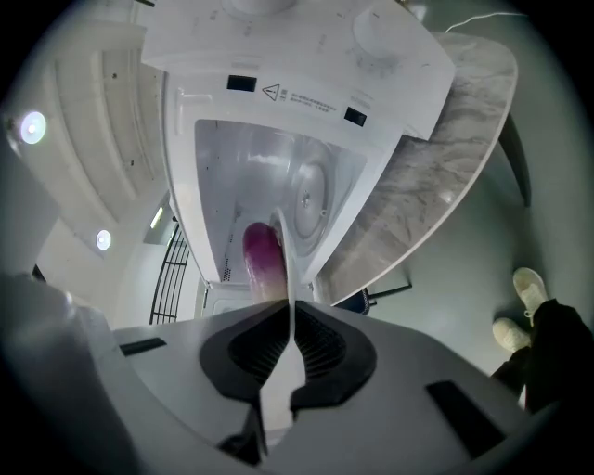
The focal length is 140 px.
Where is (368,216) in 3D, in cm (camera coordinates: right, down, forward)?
(10.6, -2.9, 19.0)

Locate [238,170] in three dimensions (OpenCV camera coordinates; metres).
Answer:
(-0.167, -0.193, 0.370)

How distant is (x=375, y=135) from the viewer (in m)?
0.118

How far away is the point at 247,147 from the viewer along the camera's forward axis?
1.102ft

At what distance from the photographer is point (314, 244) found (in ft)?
0.845

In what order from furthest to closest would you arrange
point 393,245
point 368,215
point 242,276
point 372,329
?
point 242,276
point 368,215
point 393,245
point 372,329

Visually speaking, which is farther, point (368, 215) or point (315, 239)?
point (315, 239)

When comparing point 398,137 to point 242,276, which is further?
point 242,276

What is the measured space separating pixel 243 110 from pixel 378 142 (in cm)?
13.7

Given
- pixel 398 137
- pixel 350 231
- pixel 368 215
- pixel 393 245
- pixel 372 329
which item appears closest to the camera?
pixel 372 329

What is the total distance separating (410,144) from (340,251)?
19.8 cm

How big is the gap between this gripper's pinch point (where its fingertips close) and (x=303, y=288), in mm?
219

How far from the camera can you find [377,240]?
7.03 inches

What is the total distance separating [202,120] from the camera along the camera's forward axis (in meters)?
0.095

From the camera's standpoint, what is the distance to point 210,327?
60mm

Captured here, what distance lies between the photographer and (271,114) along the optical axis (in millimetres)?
97

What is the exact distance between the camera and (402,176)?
13.6cm

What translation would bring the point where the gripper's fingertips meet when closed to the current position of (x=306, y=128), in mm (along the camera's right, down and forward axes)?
(17, -153, 4)

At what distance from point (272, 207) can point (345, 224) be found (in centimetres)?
30.3

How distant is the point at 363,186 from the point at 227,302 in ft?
1.009

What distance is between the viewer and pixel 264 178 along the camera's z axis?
40.7 centimetres

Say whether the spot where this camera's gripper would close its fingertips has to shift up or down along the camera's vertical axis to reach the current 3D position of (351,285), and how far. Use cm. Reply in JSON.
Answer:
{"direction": "down", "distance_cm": 3.2}

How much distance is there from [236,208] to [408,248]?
428mm

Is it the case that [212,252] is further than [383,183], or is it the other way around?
[212,252]

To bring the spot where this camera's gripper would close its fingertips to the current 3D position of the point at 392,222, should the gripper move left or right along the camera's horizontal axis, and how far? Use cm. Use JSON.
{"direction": "right", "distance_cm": 12.7}

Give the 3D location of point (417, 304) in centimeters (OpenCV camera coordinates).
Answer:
(72.7, 41.3, 63.9)

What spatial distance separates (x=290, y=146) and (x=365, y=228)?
308mm
